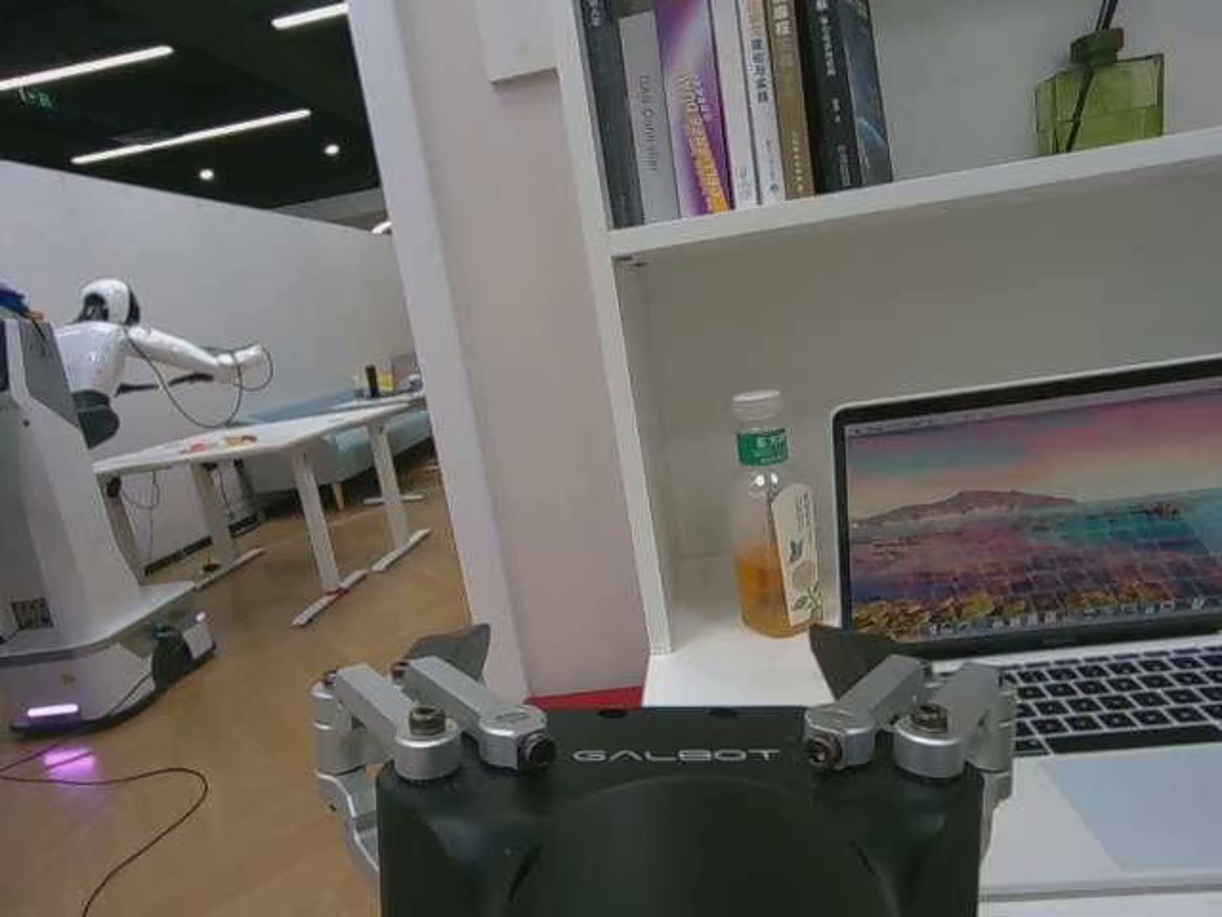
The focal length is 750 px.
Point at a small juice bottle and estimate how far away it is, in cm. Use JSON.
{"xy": [770, 497], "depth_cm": 58.9}
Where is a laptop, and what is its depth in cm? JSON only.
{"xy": [1028, 526], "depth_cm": 46.9}
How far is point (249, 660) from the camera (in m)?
2.674
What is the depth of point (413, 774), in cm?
13.0
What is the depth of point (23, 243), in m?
3.560
